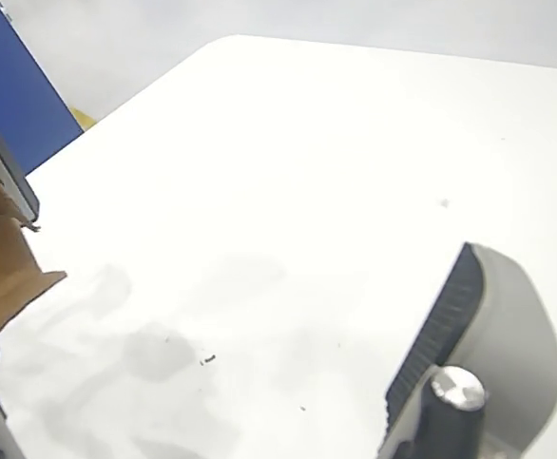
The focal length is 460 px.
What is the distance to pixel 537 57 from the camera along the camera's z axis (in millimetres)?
1645

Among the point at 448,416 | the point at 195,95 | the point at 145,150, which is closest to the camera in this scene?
the point at 448,416

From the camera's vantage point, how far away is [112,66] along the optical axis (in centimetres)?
298.8

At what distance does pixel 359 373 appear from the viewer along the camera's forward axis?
29.1 cm

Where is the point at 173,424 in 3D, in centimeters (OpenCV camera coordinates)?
(-6.5, 12.9, 29.3)

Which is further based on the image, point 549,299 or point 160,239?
point 160,239

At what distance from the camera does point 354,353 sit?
0.986 feet

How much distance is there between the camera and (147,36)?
3.162 metres

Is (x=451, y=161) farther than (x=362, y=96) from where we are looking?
No

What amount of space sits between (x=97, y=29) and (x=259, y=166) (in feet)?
12.835

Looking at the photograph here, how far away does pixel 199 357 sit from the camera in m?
0.325

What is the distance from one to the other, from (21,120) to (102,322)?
126.4 cm

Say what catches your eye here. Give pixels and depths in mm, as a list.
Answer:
- table [370, 144]: 445 mm

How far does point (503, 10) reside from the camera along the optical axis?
1901 mm

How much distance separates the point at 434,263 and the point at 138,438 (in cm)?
23.2

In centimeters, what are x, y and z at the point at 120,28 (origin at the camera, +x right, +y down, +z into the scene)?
(-121.3, -162.0, 350.5)

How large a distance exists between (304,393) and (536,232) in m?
0.184

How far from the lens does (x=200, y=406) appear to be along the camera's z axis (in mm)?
297
